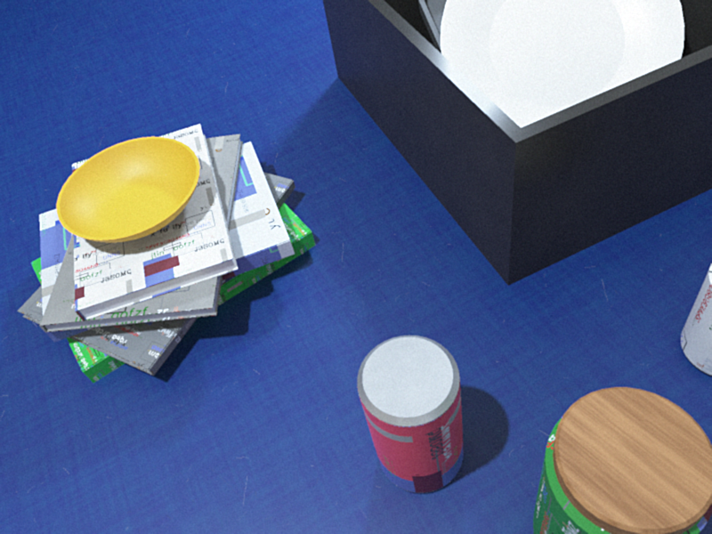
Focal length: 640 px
From the lens, the can at 413,411 is about 39.4 centimeters away.
From the lens, the jar at 625,468 is about 33.7 centimeters away.
From the lens, the bowl at 129,190 is about 62.9 centimeters away.
